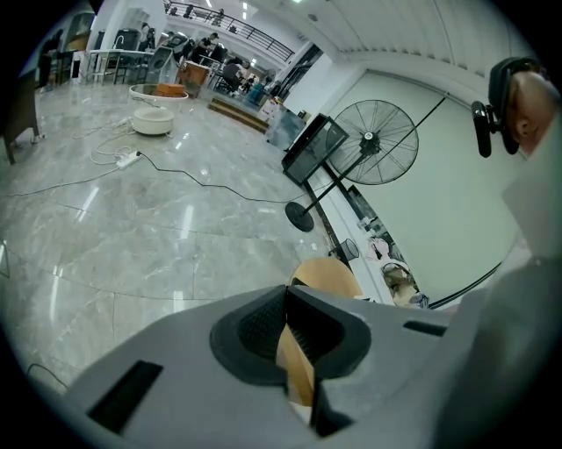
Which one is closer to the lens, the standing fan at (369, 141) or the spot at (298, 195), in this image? the standing fan at (369, 141)
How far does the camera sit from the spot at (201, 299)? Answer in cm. 54.5 centimeters
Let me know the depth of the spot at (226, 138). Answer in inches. 63.0 inches
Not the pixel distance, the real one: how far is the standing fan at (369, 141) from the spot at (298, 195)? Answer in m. 1.095 meters
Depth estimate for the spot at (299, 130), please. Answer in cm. 234.9 centimeters
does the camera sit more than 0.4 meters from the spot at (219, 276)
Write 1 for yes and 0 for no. 1
